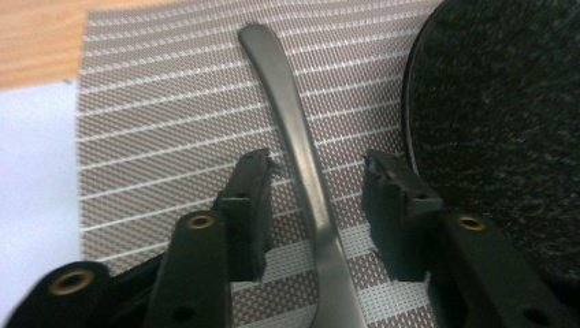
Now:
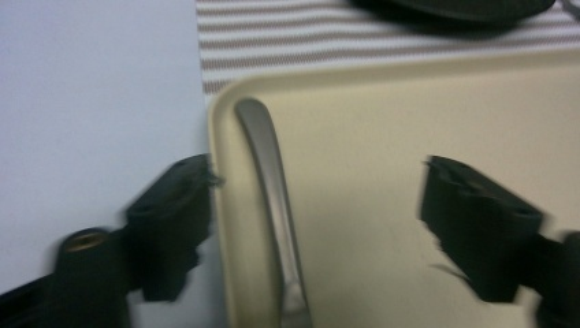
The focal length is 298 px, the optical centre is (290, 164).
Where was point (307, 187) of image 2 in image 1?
out of view
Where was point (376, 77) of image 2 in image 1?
out of view
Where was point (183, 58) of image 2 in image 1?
out of view
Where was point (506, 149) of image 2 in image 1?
out of view
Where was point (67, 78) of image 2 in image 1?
out of view
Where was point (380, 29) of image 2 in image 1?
out of view
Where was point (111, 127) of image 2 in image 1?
out of view
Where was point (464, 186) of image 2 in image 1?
on the gripper
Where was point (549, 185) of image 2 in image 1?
out of view
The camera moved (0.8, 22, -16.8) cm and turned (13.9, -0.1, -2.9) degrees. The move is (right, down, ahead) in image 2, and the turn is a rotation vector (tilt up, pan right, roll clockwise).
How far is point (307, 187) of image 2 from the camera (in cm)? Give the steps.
Same point in image 1: out of view, so can't triangulate
Depth by eye ≈ 14.7 cm
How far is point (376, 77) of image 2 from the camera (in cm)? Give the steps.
Same point in image 1: out of view, so can't triangulate
Depth by eye ≈ 19.2 cm
